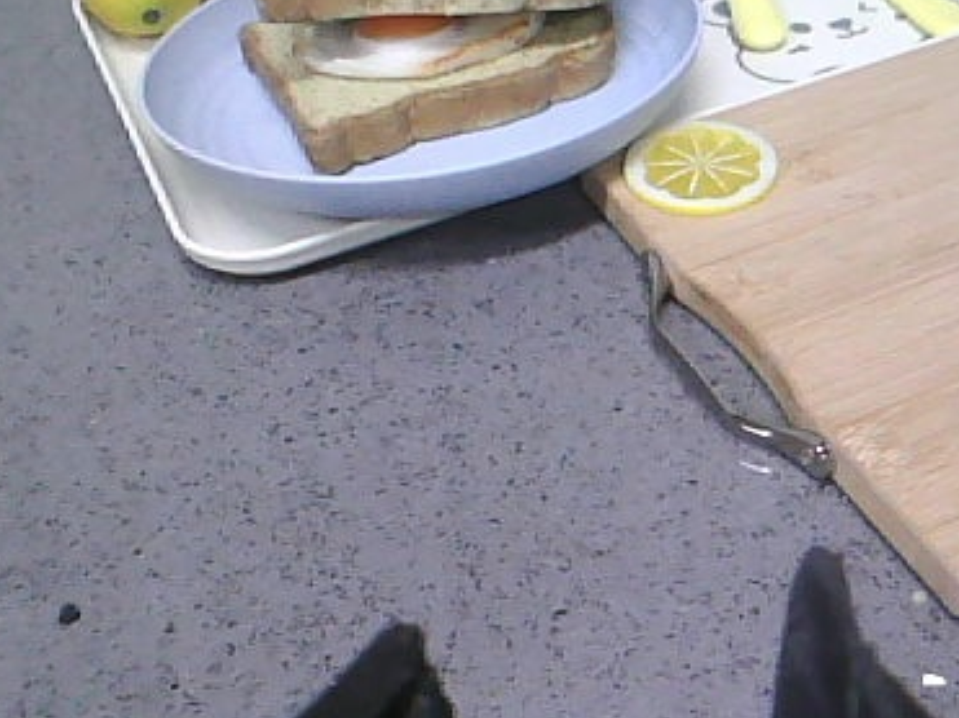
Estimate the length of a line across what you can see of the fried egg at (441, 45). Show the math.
True size ≈ 8.8 cm
Opposite edges: (303, 52), (525, 41)
Size in the image = √((525 − 303)² + (52 − 41)²) = 222 px
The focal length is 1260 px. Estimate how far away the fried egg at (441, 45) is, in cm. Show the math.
Depth = focal length × true size ÷ size in the image = 1260 × 8.8 ÷ 222 = 49.9 cm
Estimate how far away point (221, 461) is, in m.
0.40
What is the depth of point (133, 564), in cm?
37.1
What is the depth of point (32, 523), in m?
0.38
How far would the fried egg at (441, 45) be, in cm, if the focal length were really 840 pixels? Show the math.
Depth = focal length × true size ÷ size in the image = 840 × 8.8 ÷ 222 = 33.3 cm
